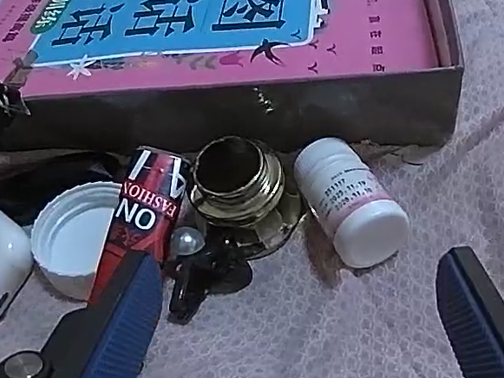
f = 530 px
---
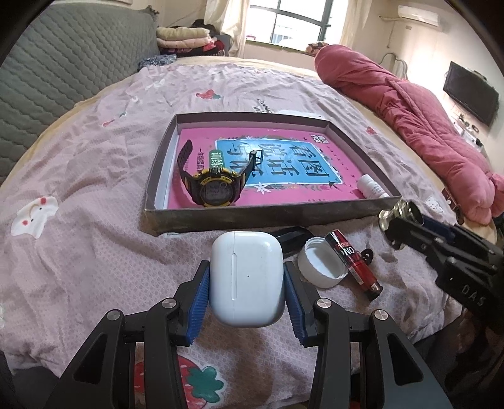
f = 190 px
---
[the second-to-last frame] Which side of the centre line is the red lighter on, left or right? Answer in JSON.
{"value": "left"}
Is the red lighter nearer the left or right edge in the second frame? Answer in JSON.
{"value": "right"}
